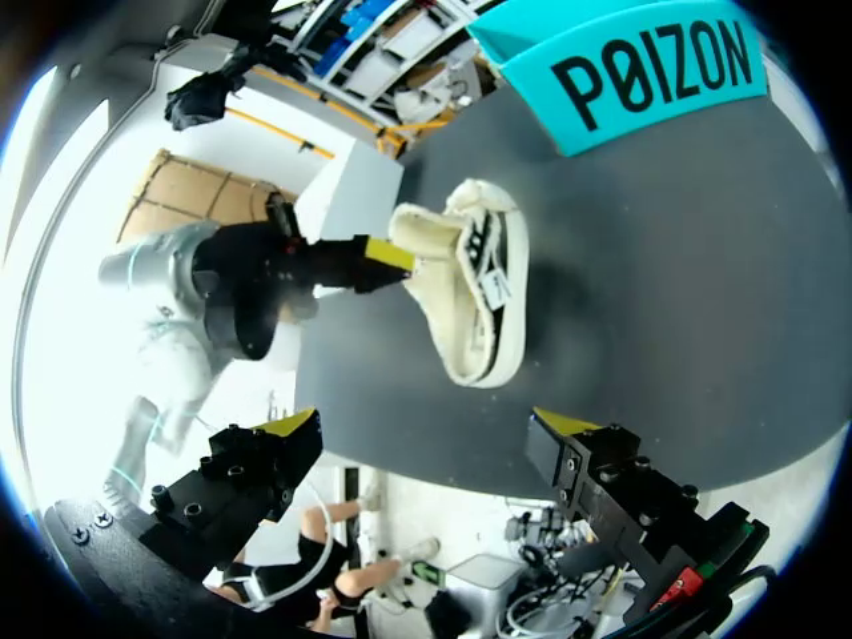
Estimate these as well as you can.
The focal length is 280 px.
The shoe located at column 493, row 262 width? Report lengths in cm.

12.5 centimeters

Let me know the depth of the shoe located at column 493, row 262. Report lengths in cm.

27.1 centimeters

